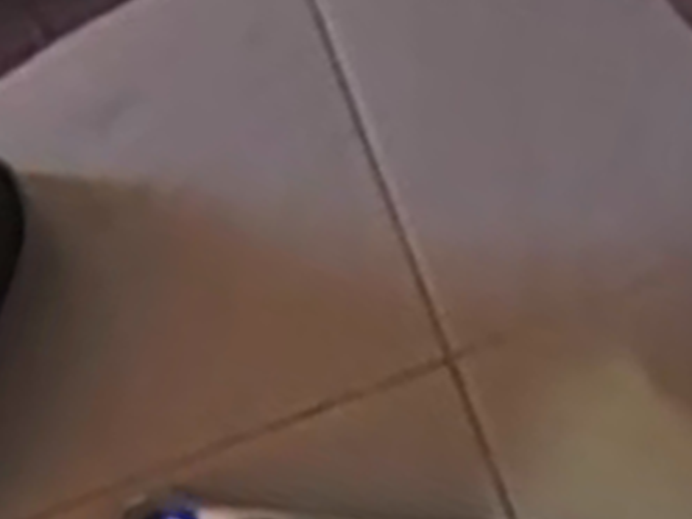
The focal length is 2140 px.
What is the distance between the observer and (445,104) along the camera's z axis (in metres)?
0.84

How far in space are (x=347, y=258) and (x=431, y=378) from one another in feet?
0.19

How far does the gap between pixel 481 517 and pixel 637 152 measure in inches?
6.17

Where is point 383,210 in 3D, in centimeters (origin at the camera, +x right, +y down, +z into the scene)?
(1.5, -1.9, 83.9)

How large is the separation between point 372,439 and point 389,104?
5.20 inches

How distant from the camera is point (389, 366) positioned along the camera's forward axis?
828mm

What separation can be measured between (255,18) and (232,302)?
0.11 meters

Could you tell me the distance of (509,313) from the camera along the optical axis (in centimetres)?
83.1

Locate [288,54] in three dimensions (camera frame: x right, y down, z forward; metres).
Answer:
(-0.022, -0.080, 0.843)

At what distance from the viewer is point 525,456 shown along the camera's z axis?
2.680 feet

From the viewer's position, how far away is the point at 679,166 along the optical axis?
2.742 feet

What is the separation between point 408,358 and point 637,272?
0.10 m

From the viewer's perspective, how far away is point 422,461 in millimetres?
818

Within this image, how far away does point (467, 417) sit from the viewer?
32.35 inches

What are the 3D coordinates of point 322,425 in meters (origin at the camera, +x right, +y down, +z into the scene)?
(-0.009, 0.063, 0.822)

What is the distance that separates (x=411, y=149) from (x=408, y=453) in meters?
0.12

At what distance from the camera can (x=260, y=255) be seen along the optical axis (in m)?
0.83

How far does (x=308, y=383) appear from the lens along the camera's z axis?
826 millimetres
